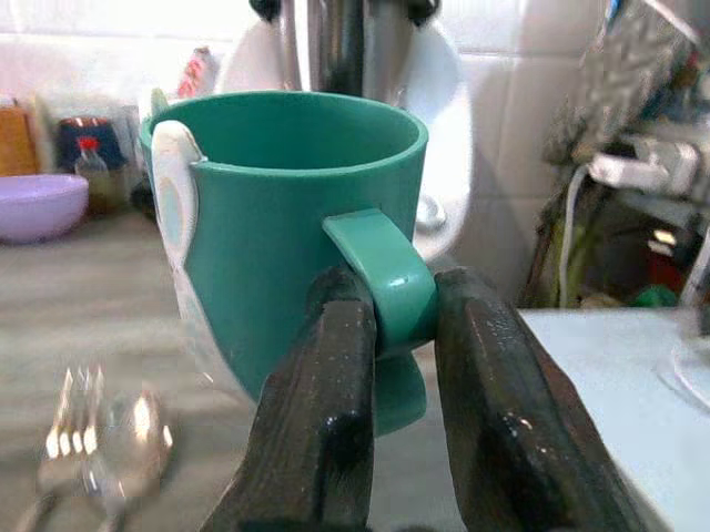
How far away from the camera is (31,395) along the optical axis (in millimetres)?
285

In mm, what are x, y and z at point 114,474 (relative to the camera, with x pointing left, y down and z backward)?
(119, 107, -223)

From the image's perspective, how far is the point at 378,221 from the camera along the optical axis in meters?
0.10

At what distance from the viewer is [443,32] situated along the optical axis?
54.6 cm

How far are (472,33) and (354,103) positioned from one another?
0.69 meters

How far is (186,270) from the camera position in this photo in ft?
0.39

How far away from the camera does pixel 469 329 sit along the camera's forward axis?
0.235ft

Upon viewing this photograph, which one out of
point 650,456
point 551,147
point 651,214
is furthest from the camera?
point 551,147

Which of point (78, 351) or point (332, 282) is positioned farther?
point (78, 351)

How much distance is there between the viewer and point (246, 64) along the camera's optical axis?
54.4 centimetres

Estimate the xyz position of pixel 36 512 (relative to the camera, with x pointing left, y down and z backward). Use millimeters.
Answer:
(149, 118, -211)

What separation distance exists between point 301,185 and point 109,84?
29.28 inches

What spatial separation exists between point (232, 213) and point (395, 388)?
0.178 feet

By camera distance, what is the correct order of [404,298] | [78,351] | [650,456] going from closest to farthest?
[404,298] < [650,456] < [78,351]

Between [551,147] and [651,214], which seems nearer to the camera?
[651,214]

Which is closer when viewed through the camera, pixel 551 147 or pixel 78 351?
pixel 78 351

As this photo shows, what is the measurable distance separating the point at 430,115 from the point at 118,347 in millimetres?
401

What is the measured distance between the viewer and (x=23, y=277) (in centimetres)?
45.2

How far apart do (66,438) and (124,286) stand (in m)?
0.21

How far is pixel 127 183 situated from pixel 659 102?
0.73 meters

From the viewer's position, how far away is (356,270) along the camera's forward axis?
3.62 inches

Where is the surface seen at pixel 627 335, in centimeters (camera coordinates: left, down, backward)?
(-23.3, 6.4, -38.2)

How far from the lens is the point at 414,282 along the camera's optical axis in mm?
88
